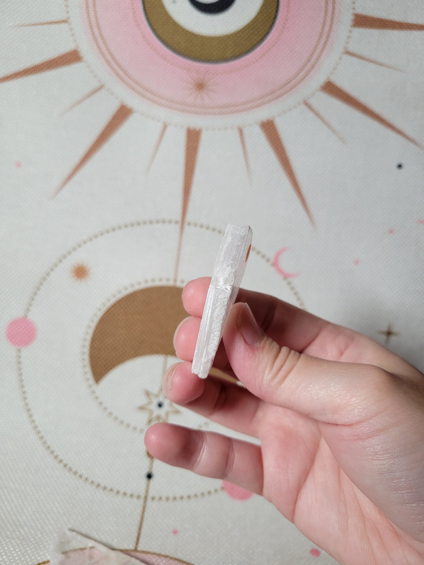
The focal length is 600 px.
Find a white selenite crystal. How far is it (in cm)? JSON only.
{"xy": [221, 295], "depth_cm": 21.1}
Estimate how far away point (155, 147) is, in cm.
29.3
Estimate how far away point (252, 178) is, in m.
0.293
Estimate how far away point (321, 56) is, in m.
0.298
